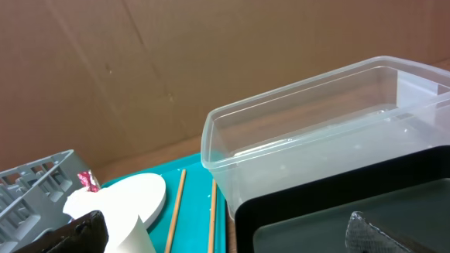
[request] in the frame, does the black tray located at (x=443, y=162) sit left or right of the teal tray located at (x=189, y=250)?
A) right B) left
[reply] A
[request] On screen, must the teal tray located at (x=189, y=250) move down or up to reach the black tray located at (x=443, y=162)?
A) down B) up
[reply] B
